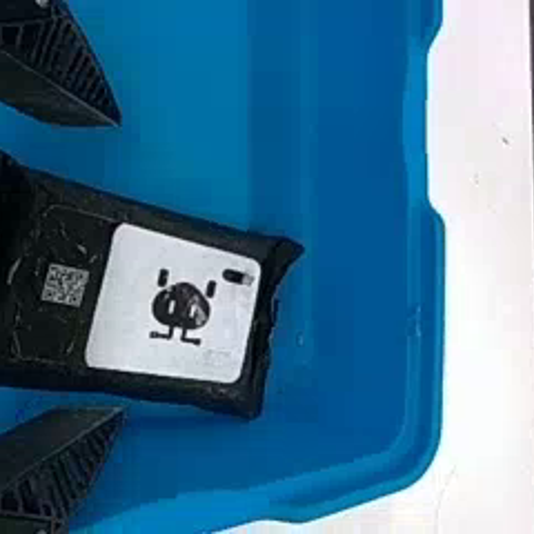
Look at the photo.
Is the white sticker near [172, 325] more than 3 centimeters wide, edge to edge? Yes
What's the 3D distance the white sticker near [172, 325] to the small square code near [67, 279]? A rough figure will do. I'd say 4 centimeters.
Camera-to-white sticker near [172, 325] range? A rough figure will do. It's 20 centimeters away.
